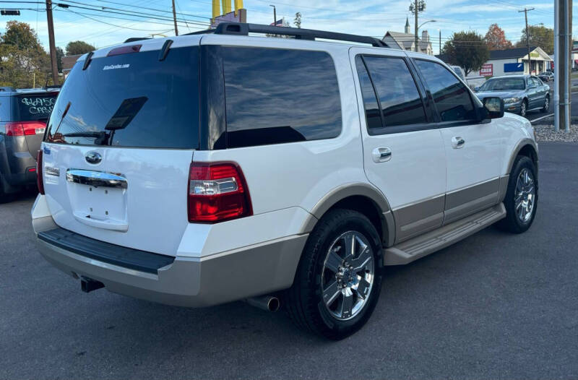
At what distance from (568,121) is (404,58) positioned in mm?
12649

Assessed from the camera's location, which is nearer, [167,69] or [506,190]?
[167,69]

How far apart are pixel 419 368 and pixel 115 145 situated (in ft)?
7.31

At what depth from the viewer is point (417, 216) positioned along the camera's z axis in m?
4.17

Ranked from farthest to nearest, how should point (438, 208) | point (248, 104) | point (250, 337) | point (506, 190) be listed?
point (506, 190) > point (438, 208) > point (250, 337) > point (248, 104)

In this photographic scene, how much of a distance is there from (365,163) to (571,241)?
122 inches

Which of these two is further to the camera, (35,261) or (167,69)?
(35,261)

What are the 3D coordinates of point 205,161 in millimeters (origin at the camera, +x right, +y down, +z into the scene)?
(-436, -149, 2760)

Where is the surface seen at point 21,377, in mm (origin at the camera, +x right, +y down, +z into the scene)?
(-1604, 1124, 3164)

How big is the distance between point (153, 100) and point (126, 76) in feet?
1.09

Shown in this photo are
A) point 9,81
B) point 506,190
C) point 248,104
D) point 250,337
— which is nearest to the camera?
point 248,104

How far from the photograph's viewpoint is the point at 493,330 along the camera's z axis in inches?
140

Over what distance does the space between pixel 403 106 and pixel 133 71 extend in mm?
2070

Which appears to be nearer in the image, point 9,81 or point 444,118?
point 444,118

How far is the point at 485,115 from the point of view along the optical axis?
16.2 feet

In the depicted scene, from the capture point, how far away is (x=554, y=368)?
305 cm

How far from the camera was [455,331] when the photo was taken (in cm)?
356

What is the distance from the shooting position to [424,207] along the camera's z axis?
422cm

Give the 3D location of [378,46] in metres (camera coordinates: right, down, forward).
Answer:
(0.74, -1.17, 4.32)

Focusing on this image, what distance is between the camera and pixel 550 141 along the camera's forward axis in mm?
13594

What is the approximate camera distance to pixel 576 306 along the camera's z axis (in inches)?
153

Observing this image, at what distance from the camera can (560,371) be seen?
9.91ft

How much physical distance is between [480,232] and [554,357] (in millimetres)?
2847
